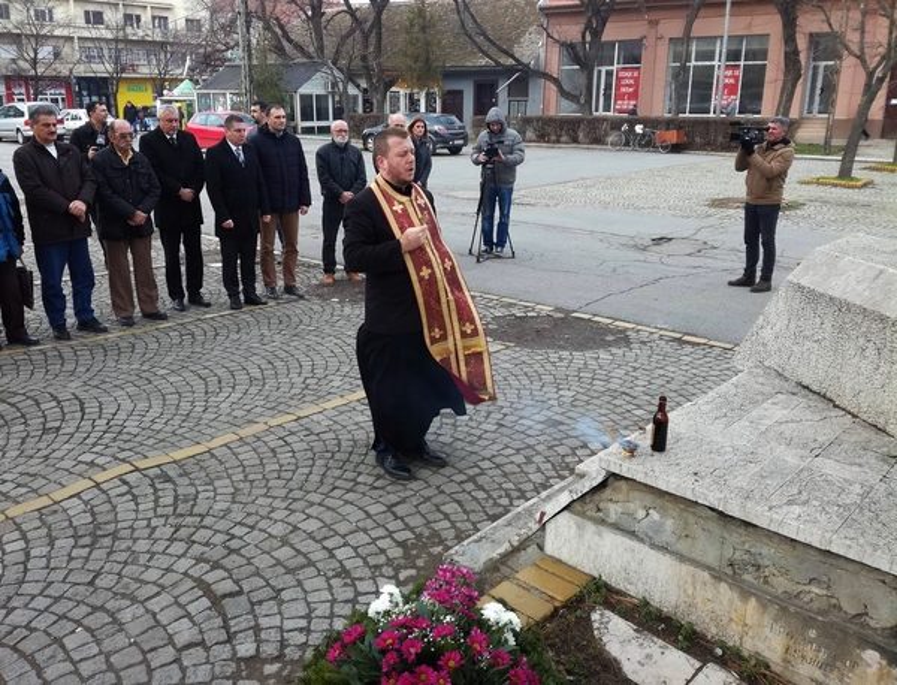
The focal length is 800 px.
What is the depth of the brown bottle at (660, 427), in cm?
330.7
